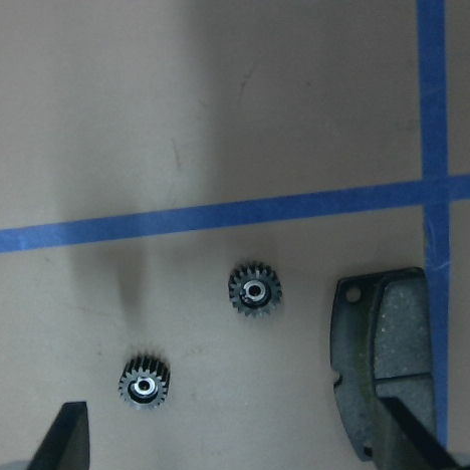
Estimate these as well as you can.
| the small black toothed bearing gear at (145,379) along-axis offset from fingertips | 1.6 inches |
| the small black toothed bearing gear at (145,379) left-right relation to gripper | left |
